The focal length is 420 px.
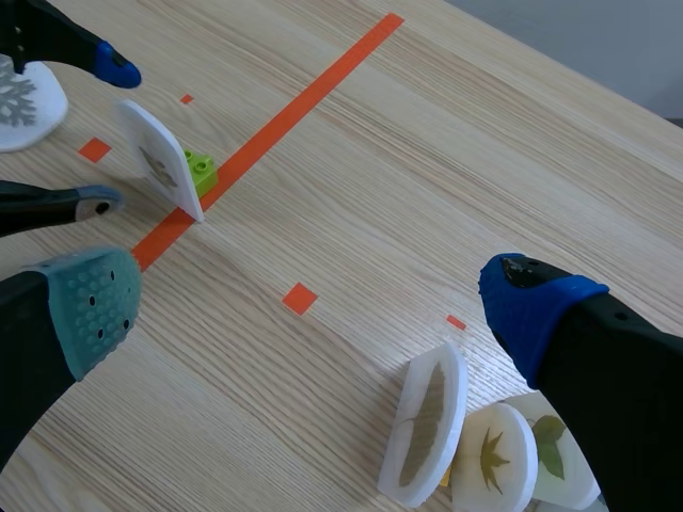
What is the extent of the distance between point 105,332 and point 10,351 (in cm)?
2.1

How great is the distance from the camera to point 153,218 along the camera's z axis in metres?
0.335

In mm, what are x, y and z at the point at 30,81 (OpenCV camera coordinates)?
(-283, -154, 367)

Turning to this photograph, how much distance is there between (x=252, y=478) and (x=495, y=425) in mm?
160

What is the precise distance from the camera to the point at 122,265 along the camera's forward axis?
9.4cm

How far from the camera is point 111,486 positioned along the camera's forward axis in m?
0.260

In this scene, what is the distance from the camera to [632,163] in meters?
0.424

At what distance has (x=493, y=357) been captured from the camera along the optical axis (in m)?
0.327

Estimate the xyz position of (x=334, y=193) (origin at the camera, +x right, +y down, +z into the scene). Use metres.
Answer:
(-0.012, -0.053, 0.367)

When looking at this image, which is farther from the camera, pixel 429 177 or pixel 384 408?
pixel 429 177

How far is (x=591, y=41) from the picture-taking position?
1201 mm

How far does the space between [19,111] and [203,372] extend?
0.918ft

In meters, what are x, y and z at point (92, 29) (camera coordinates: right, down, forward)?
(-0.252, -0.221, 0.405)

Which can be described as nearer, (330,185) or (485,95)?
(330,185)

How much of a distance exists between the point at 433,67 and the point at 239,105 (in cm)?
20.9

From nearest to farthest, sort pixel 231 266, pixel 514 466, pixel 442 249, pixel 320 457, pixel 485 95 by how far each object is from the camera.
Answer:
1. pixel 514 466
2. pixel 320 457
3. pixel 231 266
4. pixel 442 249
5. pixel 485 95

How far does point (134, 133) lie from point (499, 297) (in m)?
0.275

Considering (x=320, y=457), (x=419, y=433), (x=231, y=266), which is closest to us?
(x=419, y=433)

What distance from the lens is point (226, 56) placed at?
413mm

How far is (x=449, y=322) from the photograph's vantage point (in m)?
0.334

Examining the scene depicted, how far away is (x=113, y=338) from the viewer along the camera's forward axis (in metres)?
0.092

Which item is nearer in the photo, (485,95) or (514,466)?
(514,466)

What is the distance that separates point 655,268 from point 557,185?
11.5cm
